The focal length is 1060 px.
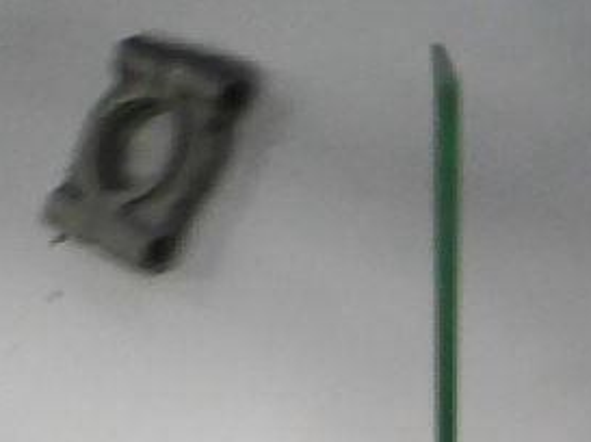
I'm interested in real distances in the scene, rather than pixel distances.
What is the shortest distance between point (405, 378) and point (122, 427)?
81 millimetres

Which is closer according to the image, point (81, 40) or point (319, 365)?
point (319, 365)

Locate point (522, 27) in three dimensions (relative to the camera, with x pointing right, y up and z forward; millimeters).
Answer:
(50, 43, 235)

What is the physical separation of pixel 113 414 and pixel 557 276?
12.2 cm

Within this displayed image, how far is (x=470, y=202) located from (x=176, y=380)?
0.288 feet

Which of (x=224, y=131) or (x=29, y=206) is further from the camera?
(x=29, y=206)

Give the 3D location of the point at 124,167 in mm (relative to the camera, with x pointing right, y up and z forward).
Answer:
(-44, 14, 287)

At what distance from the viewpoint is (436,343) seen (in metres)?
0.226

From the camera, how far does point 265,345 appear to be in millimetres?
255

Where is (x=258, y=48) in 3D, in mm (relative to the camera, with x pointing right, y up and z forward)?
(-9, 43, 275)

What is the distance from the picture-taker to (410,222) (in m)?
0.240

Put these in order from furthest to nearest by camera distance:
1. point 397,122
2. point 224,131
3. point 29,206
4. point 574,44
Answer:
point 29,206
point 224,131
point 397,122
point 574,44

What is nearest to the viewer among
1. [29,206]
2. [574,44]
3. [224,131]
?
[574,44]

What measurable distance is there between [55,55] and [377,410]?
14.8cm

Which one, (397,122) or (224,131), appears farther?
(224,131)

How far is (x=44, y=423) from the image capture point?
288mm

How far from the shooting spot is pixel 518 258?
223 mm

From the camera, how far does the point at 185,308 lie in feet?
0.888

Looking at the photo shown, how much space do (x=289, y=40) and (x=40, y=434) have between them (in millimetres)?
122

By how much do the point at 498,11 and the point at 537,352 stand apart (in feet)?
0.254

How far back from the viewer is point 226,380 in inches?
10.20

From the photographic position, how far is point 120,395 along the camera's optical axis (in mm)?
276

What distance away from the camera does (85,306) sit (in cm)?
28.9
